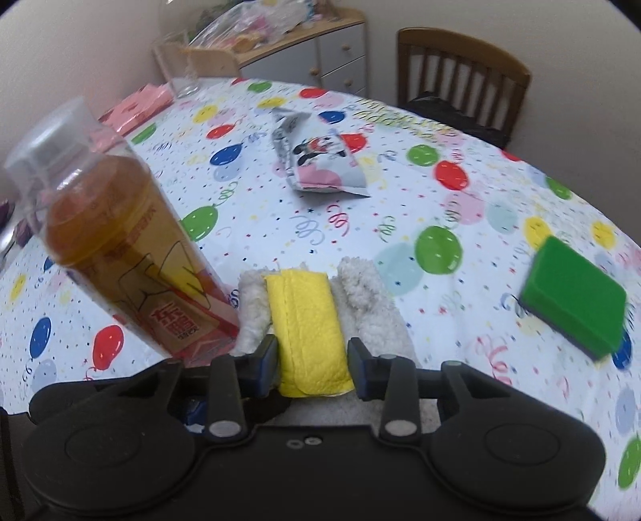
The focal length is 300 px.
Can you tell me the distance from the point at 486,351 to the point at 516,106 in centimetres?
78.3

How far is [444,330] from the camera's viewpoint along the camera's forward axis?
7.62 inches

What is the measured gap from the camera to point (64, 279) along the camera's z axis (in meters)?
0.258

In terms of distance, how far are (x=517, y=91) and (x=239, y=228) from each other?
80.9 centimetres

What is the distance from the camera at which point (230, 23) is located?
490 mm

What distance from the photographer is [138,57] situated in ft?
1.705

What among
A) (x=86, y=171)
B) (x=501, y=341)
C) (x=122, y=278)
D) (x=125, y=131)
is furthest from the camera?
(x=125, y=131)

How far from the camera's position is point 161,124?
0.416m

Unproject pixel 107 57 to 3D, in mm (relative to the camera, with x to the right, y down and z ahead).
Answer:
(-511, -532, 450)

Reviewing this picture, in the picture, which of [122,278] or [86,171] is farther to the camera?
[122,278]

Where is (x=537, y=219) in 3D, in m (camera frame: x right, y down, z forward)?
(0.226, -0.055, 0.236)

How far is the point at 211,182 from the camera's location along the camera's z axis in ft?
1.000

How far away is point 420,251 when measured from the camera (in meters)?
0.230

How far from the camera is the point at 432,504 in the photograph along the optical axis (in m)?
0.038

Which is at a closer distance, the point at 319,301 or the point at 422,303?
the point at 319,301

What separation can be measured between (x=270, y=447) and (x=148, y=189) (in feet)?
0.347

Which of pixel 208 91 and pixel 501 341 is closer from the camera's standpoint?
pixel 501 341

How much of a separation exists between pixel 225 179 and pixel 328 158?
11.9cm

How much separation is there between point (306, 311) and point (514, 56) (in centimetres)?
94.3

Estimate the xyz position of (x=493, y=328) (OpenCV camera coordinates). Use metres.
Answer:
(0.132, 0.040, 0.189)

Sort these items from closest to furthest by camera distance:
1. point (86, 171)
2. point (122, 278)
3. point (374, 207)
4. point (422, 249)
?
point (86, 171) → point (122, 278) → point (422, 249) → point (374, 207)

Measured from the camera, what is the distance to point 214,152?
33.7 centimetres

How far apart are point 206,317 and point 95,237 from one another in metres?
0.083
